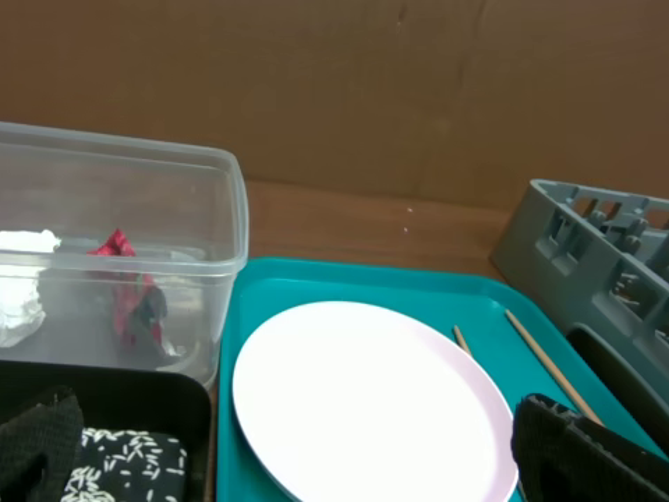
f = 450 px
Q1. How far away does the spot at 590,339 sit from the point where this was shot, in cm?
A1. About 40.8 cm from the camera.

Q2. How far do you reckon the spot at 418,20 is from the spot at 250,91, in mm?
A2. About 221 mm, straight-line.

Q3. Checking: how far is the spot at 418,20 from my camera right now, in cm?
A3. The depth is 55.2 cm.

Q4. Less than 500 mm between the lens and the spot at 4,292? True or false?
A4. True.

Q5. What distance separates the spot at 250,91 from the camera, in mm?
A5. I'd say 553 mm.

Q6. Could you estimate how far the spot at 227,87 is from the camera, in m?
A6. Roughly 0.545 m.

